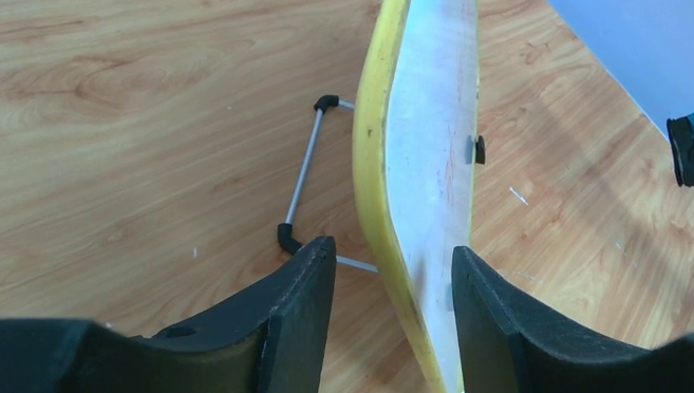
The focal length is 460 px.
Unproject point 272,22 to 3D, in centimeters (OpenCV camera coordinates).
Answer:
(-6.9, -16.4, 43.7)

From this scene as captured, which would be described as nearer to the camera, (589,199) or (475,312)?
(475,312)

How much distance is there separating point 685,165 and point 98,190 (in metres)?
0.513

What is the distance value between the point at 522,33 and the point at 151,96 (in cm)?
50.4

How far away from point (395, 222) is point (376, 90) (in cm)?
2.9

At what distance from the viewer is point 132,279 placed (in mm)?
291

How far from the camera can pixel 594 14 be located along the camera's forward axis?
75.5cm

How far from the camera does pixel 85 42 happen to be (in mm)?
351

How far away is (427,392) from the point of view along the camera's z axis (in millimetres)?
328

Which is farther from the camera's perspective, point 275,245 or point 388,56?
point 275,245

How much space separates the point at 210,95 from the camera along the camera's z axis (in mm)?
372

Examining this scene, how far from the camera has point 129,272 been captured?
29.2cm

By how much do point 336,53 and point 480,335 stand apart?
1.310 feet

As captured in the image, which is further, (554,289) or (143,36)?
(554,289)

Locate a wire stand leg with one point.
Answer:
(303, 179)

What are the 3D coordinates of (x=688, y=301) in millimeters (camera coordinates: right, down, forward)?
(404, 125, 497)

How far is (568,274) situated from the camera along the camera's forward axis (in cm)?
44.2

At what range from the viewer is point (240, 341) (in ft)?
0.218
